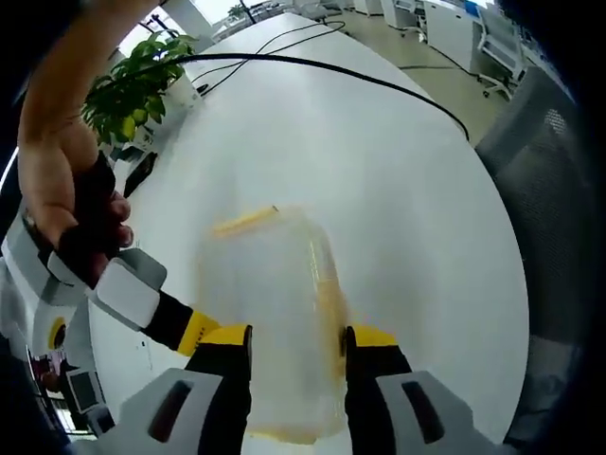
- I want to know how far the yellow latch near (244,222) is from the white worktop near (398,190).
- Around 7 inches
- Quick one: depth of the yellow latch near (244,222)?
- Around 9 inches
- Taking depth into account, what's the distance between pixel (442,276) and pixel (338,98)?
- Around 11 inches
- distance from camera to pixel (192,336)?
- Around 3 inches
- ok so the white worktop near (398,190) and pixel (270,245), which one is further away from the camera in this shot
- Pixel (270,245)
